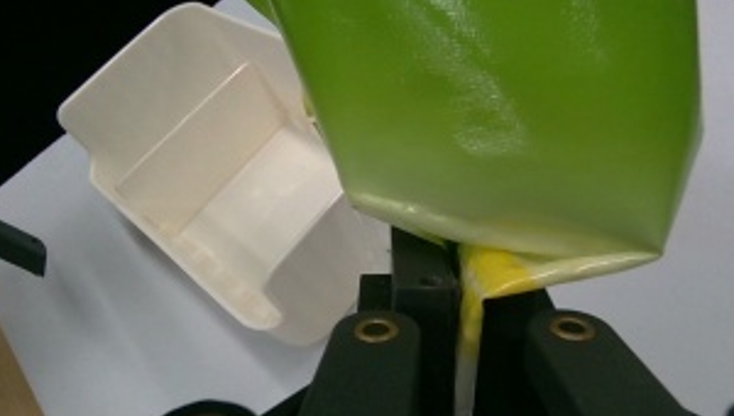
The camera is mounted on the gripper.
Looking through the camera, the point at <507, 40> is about 7.4 centimetres away.
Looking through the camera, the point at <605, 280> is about 27.2 centimetres away.
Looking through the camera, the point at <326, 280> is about 27.4 centimetres away.
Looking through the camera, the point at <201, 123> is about 37.7 centimetres away.
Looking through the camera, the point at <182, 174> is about 38.3 centimetres away.
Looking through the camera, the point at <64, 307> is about 41.0 centimetres away.
